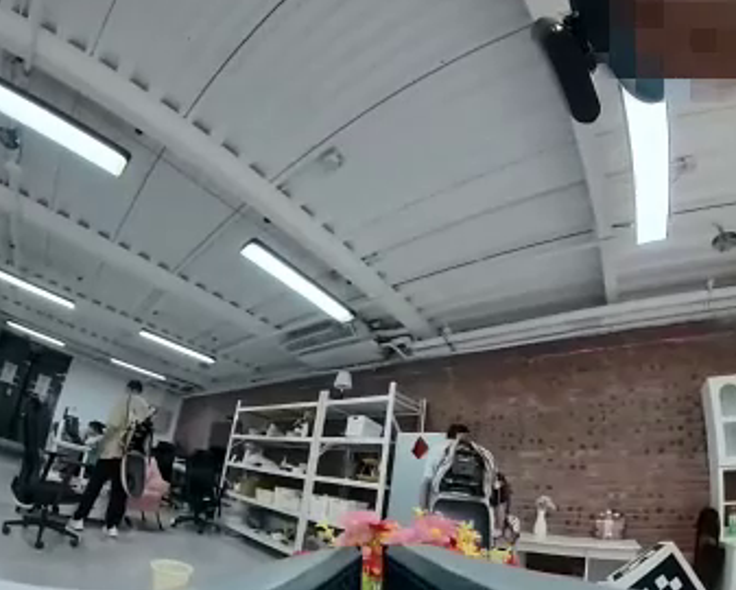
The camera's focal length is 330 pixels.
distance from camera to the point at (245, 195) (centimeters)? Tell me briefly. Seen from the camera, the point at (245, 195) lies at a depth of 235cm.
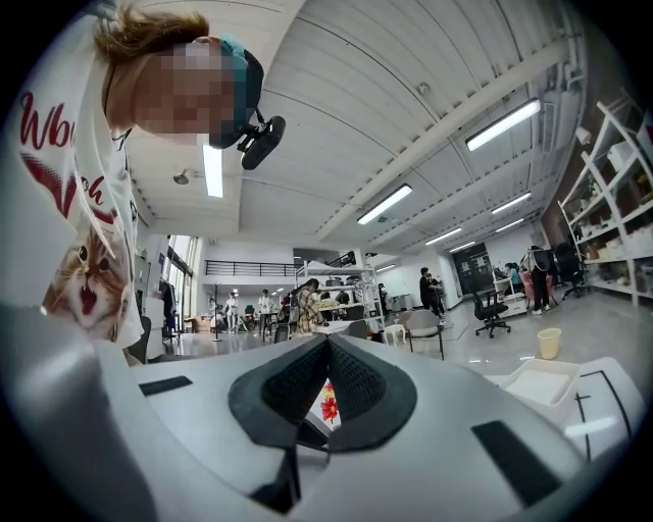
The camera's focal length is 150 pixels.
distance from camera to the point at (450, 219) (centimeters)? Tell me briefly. Seen from the camera, the point at (450, 219) lies at a depth of 399cm.
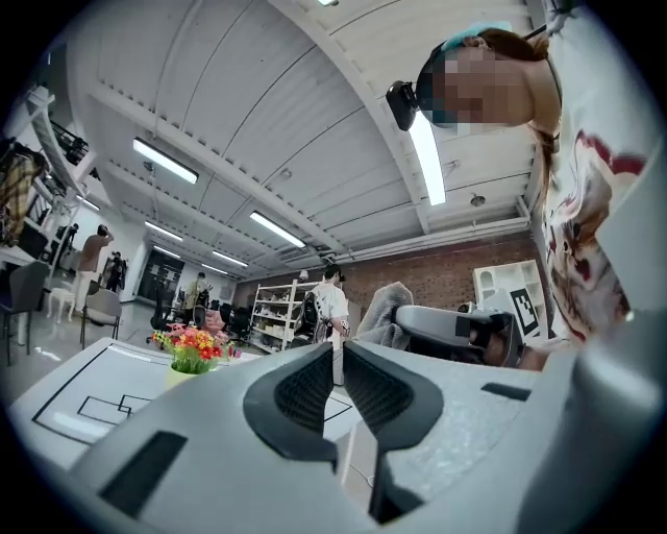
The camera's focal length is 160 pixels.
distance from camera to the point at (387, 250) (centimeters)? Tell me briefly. Seen from the camera, the point at (387, 250) lies at a depth of 309cm.
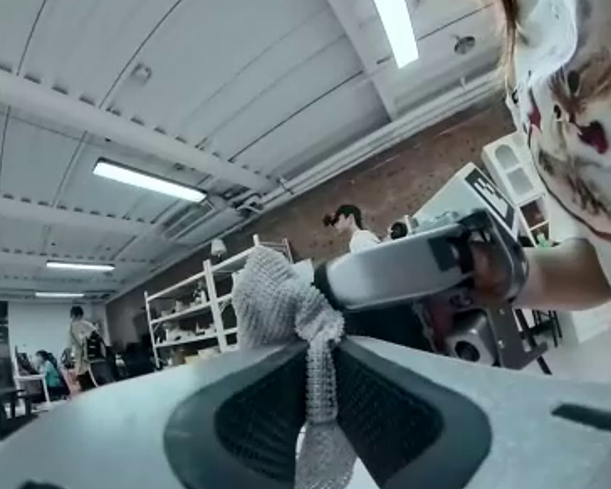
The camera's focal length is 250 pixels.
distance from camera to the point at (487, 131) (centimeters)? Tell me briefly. Seen from the camera, the point at (487, 131) lies at a depth of 231cm.
